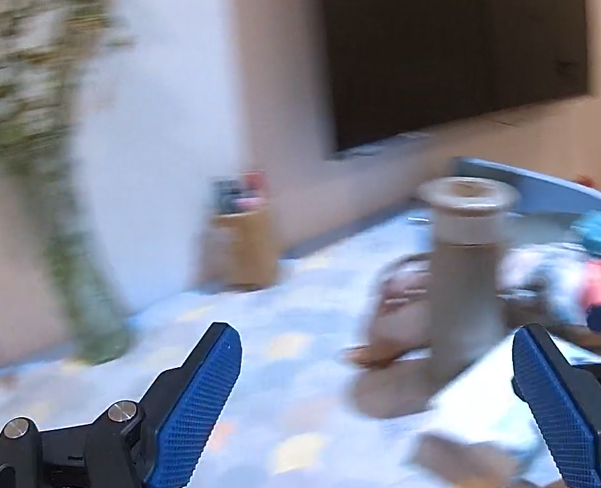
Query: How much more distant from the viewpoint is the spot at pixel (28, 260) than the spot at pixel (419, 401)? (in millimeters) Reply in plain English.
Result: Approximately 121 mm.
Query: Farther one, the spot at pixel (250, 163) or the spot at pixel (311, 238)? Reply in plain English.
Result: The spot at pixel (311, 238), I'd say.
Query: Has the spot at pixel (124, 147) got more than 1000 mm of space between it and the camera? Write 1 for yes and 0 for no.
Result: 0
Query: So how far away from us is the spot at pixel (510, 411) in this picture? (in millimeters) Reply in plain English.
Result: 253 mm, roughly.
